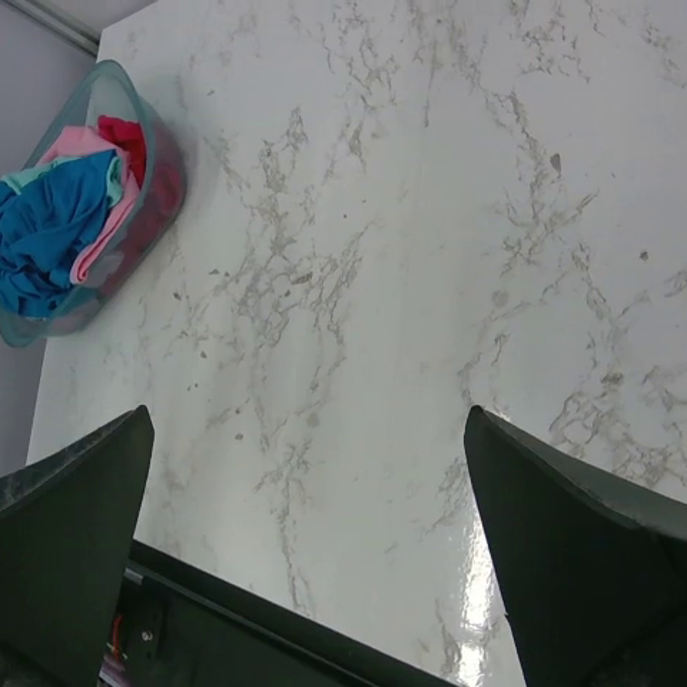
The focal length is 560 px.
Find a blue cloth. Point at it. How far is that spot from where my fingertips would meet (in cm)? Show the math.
Where the fingertips would meet: pixel (306, 423), depth ~ 14.9 cm
Blue cloth: pixel (22, 246), depth ~ 64.4 cm
Forward = object depth - fingertip depth = 64.4 - 14.9 = 49.5 cm
Right of the fingertips ~ -33.5 cm
Down from the fingertips ~ -13.4 cm
Straight-line distance = sqrt(forward**2 + right**2 + down**2) = sqrt(49.5**2 + (-33.5)**2 + (-13.4)**2) = 61.3 cm
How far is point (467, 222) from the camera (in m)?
0.443
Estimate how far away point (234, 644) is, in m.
0.521
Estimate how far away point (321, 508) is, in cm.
48.7
